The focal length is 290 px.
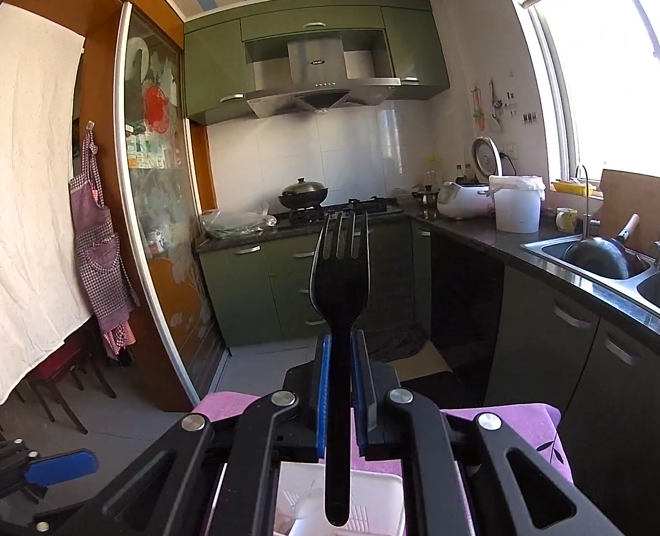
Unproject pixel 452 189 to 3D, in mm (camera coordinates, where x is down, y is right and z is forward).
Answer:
(-382, 592, 1265)

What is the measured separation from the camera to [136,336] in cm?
115.0

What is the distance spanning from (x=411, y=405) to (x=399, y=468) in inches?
12.43

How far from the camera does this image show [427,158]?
2089 mm

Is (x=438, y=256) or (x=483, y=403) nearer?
(x=483, y=403)

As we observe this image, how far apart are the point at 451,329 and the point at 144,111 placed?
189.3 centimetres

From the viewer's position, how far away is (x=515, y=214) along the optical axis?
94.1 centimetres

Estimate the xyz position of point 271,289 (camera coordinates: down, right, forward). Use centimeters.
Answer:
(13.1, -35.8, 172.1)

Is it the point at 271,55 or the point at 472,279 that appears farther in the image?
the point at 271,55

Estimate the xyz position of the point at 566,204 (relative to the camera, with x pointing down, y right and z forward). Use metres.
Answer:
(-0.296, 1.077, 0.958)

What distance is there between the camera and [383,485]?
0.151 m

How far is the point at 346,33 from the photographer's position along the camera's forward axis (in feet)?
4.794

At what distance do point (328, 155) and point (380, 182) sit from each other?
0.445 metres

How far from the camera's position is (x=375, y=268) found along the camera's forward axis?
5.698 feet

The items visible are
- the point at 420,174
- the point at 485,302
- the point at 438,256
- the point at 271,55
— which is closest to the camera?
the point at 485,302

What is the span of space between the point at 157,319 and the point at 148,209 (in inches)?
20.09

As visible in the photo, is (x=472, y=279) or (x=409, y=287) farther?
(x=409, y=287)

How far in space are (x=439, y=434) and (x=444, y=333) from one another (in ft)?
4.865

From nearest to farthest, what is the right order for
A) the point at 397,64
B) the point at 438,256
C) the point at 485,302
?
the point at 485,302
the point at 438,256
the point at 397,64

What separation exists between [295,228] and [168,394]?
119.0 cm

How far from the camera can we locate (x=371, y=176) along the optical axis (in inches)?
82.83

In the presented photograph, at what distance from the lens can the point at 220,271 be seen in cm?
165.3

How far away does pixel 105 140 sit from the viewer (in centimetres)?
86.9
